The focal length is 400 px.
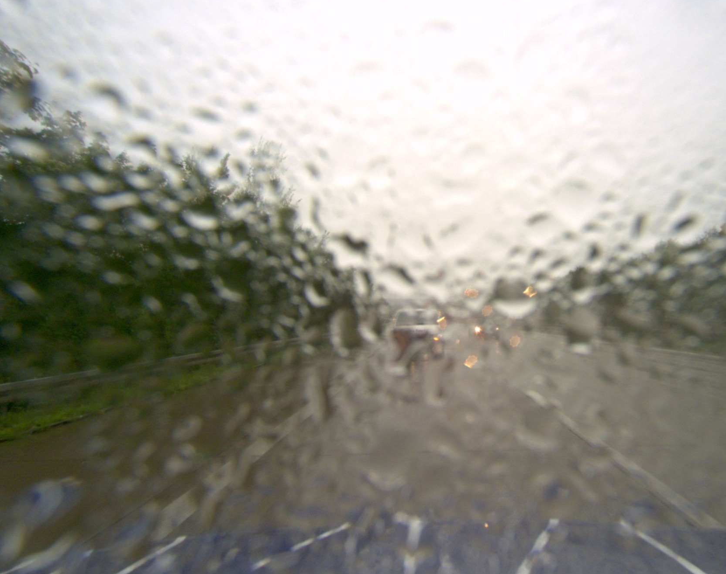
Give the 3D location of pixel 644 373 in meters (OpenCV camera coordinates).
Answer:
(6.99, 2.11, 8.76)

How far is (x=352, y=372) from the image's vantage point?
12333 mm

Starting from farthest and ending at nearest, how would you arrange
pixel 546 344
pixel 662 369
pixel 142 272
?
pixel 546 344
pixel 142 272
pixel 662 369

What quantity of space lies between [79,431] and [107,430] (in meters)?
0.46

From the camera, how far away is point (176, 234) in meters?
16.9

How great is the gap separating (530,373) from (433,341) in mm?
5265

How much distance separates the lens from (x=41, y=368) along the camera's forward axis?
11.4m

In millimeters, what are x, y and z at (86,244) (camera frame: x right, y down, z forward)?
(-8379, -1204, 13923)

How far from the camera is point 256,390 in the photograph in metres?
10.1

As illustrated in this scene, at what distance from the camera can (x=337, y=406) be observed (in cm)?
770

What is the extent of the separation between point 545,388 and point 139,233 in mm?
16347

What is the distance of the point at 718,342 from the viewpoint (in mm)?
12599

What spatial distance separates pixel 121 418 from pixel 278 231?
15.9 meters

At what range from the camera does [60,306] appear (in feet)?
41.6

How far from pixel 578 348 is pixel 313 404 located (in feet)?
24.6

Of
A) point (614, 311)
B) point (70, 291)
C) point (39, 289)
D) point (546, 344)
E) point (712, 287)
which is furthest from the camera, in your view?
point (614, 311)

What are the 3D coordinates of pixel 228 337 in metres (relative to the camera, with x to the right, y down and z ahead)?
(-6.32, 2.53, 20.38)

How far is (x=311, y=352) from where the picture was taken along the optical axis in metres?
20.1

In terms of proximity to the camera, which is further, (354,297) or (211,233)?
(354,297)

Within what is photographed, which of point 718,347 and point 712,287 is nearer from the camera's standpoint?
point 718,347

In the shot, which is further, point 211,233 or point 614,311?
point 614,311

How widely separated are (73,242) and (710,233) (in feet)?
213

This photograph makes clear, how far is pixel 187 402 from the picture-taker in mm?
9055
